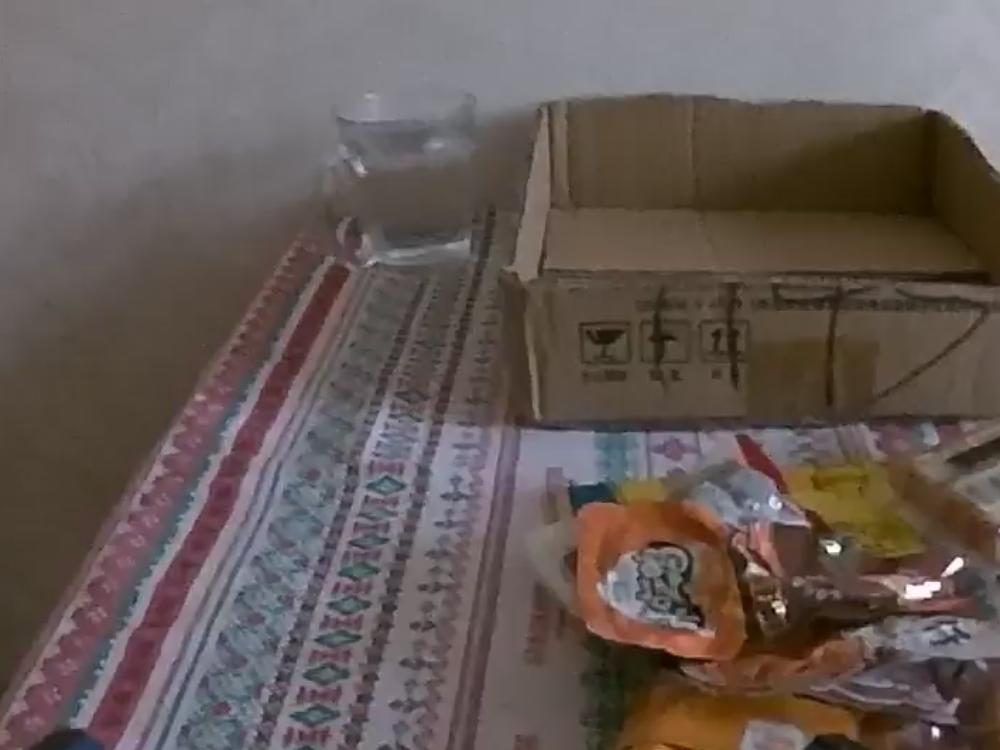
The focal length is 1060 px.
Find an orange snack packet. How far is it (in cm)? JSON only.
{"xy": [658, 585], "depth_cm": 32.8}
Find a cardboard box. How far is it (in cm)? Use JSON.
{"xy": [956, 304], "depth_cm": 39.1}
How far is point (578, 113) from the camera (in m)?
0.61
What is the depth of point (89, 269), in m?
0.73
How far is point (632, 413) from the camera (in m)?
0.45
